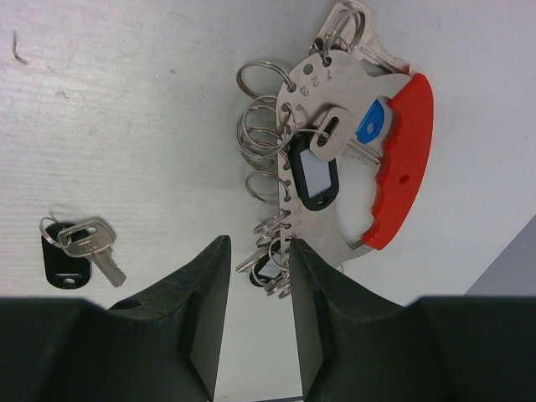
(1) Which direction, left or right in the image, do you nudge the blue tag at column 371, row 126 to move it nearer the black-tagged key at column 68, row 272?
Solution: Left.
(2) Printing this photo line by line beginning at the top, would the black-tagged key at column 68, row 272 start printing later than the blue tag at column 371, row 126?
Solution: Yes.
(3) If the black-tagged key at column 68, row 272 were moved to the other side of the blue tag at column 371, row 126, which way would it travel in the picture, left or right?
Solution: Right.
